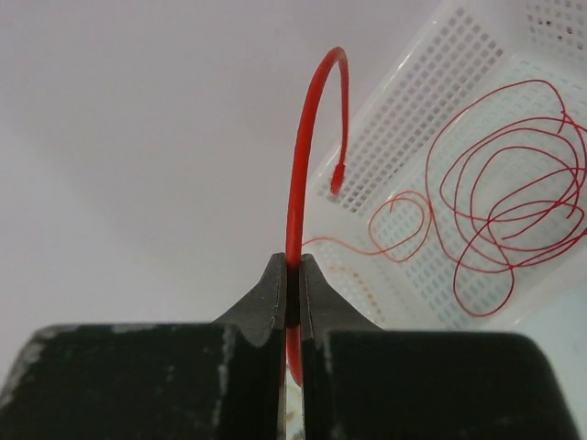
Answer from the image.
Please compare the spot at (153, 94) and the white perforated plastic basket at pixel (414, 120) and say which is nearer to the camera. That would be the spot at (153, 94).
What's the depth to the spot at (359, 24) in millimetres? Close to 354 millimetres.
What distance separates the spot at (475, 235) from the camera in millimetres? Maybe 380 millimetres.
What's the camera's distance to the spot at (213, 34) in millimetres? Somewhere near 319 millimetres.
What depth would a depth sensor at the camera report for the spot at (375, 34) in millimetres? I'd say 368 millimetres.
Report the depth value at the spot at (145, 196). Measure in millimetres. Maybe 426 millimetres.
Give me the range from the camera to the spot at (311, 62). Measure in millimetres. I'd estimate 369 millimetres.
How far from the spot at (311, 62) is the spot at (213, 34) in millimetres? That's roughly 103 millimetres.
